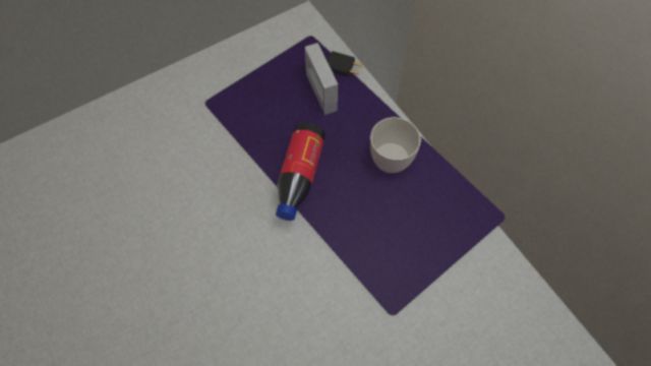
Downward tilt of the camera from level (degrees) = 63°
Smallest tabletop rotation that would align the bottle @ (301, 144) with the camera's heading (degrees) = 14°
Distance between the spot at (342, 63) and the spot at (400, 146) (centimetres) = 18.6 cm
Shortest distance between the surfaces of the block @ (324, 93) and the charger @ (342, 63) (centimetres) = 1.1 cm
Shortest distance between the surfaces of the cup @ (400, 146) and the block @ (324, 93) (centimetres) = 9.0 cm
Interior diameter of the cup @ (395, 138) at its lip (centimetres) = 7.3 cm
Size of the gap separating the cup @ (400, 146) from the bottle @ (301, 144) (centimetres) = 7.5 cm
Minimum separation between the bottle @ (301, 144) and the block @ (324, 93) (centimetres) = 5.3 cm
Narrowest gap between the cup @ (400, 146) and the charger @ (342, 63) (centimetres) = 13.6 cm
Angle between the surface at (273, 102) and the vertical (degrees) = 90°
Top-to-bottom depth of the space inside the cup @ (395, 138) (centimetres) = 5.9 cm
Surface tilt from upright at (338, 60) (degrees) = 90°
